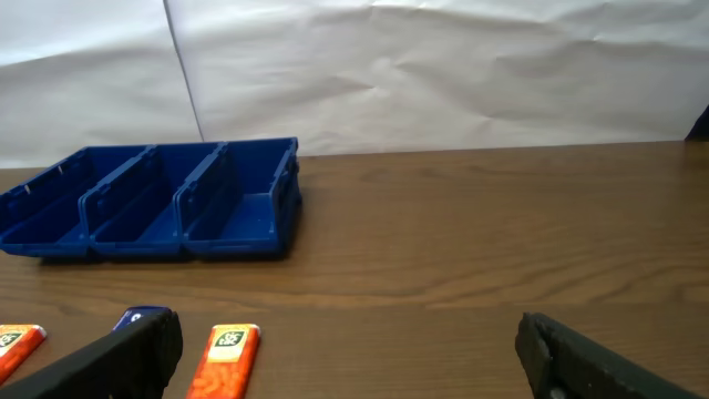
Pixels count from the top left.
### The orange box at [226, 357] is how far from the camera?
265 millimeters.

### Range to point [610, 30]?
501 millimeters.

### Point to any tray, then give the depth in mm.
[154, 200], 465 millimeters

